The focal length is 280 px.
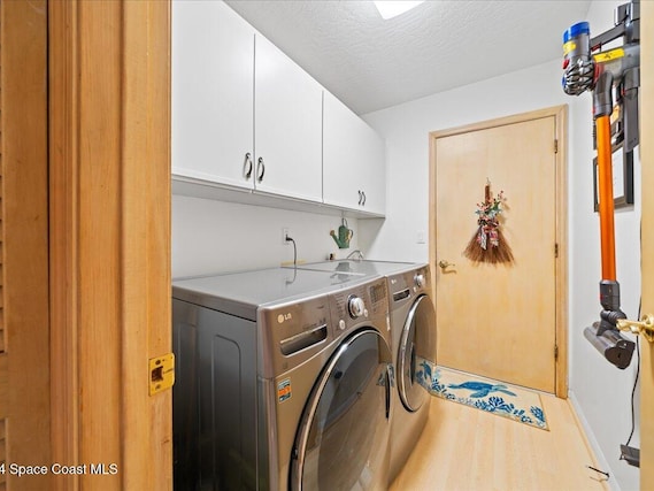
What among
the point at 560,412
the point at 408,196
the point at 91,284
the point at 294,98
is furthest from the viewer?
the point at 408,196

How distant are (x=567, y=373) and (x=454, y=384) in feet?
2.52

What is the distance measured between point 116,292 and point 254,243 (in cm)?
137

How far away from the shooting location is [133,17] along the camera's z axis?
46 centimetres

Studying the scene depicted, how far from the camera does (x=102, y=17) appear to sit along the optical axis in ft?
1.42

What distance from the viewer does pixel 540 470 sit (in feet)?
4.57

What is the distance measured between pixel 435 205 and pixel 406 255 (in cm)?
53

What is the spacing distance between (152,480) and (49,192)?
50cm

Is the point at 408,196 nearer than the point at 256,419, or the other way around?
the point at 256,419

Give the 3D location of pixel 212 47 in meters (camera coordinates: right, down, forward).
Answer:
(-0.45, -0.78, 1.11)

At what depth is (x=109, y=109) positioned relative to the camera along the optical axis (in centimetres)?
44

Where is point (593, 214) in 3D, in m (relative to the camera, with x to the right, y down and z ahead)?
(1.48, -0.17, 1.55)

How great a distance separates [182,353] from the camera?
0.97 meters

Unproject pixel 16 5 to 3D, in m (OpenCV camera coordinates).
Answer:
(-0.44, -0.34, 0.40)

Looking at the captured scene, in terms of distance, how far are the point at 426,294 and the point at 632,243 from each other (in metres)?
0.91

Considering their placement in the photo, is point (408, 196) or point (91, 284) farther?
point (408, 196)

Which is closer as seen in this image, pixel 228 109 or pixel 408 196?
pixel 228 109

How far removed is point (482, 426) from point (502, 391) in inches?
20.1

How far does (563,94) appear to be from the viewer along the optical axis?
1.99 m

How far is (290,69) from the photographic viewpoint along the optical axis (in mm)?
1491

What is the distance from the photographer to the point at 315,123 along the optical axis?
171 centimetres

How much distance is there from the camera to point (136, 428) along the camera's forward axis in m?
0.46

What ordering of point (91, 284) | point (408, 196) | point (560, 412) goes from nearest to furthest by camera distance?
point (91, 284) → point (560, 412) → point (408, 196)
